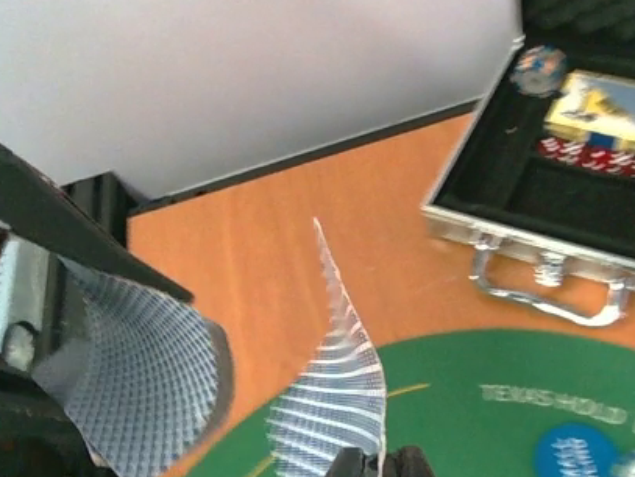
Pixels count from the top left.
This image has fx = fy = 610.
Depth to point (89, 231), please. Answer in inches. 8.1 in
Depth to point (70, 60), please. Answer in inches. 20.7 in
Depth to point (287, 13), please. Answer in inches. 20.5 in
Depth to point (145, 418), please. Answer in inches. 7.2 in
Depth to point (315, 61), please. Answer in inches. 22.1 in
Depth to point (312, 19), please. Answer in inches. 20.8 in
